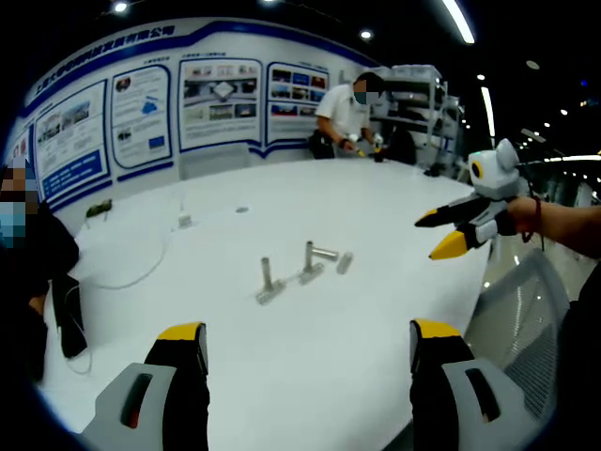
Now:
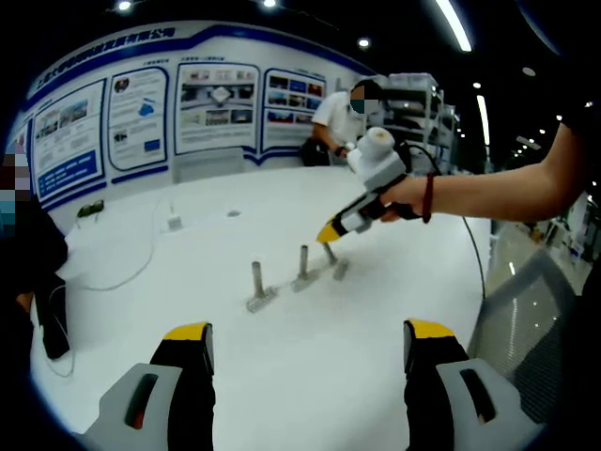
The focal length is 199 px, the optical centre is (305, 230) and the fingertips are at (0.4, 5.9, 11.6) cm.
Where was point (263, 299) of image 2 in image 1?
[272, 292]
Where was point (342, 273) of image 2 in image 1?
[345, 267]
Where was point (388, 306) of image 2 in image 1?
[389, 300]
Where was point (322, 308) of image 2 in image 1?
[326, 300]
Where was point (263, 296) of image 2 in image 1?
[271, 289]
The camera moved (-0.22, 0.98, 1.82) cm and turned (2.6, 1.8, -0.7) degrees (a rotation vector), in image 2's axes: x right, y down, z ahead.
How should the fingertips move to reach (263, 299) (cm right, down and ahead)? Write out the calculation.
In image 1: (272, 292)
Lens distortion: small
With the camera's turn undone = (272, 292) rotated by (-2.6, -1.8, 0.7) degrees = (264, 302)
Disparity in y = 302 - 299 = 3 px, too small to triangulate
Estimated depth: about 27.2 cm
Right of the camera: about -6.0 cm
Down from the camera: about 10.0 cm
From the fingertips = (right, down, depth) - fingertips = (-6.0, 10.0, 27.2) - (0.4, 5.9, 11.6) = (-6.4, 4.1, 15.6) cm
Between the fingers? no
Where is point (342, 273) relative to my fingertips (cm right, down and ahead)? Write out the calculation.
In image 1: (345, 267)
Lens distortion: small
With the camera's turn undone = (345, 267) rotated by (-2.6, -1.8, 0.7) degrees = (338, 277)
Disparity in x = 338 - 342 = -4 px, too small to triangulate
Estimated depth: about 32.6 cm
Right of the camera: about 6.3 cm
Down from the camera: about 7.4 cm
From the fingertips = (right, down, depth) - fingertips = (6.3, 7.4, 32.6) - (0.4, 5.9, 11.6) = (5.9, 1.5, 21.0) cm
Between the fingers? no
